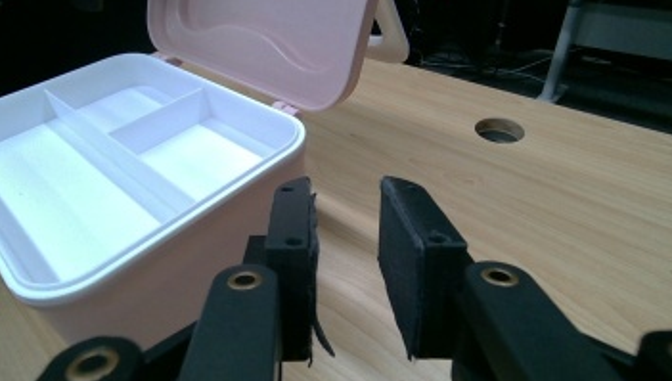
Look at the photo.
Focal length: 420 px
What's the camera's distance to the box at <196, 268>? 19.9 cm.
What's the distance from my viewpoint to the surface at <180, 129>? 28.0 cm.
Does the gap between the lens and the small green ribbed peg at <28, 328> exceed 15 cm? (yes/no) Can't see any small green ribbed peg.
